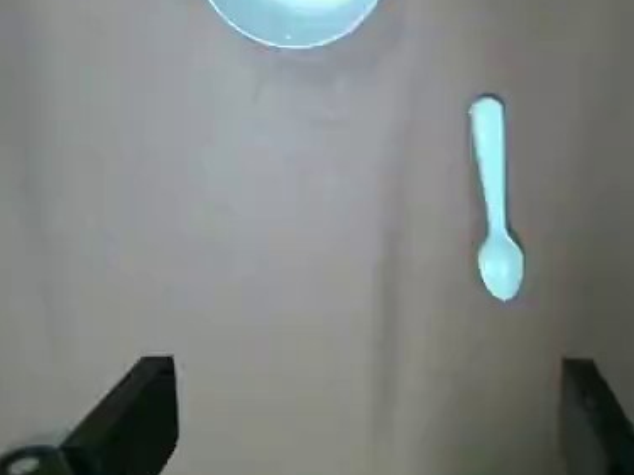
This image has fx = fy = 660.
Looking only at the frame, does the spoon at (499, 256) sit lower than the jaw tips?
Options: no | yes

no

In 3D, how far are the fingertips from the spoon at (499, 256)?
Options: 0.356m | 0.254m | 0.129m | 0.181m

0.356m

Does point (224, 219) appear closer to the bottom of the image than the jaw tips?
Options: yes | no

no

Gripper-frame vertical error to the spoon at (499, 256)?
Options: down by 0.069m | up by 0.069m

down by 0.069m

